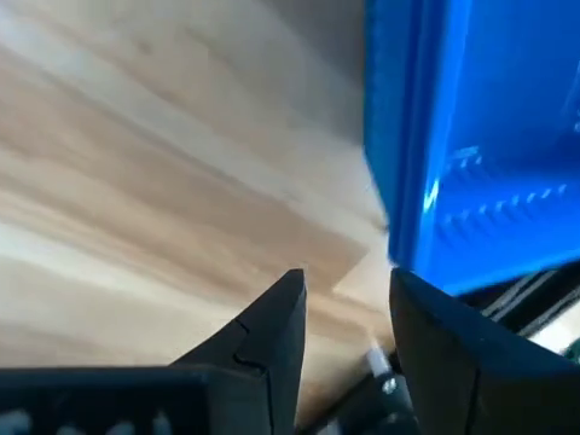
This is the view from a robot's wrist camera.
the spot at pixel (199, 291) distance to camera:
20.4 cm
the spot at pixel (313, 225) distance to camera:
19.6 cm
measured depth of the spot at pixel (479, 137):
17.6 cm
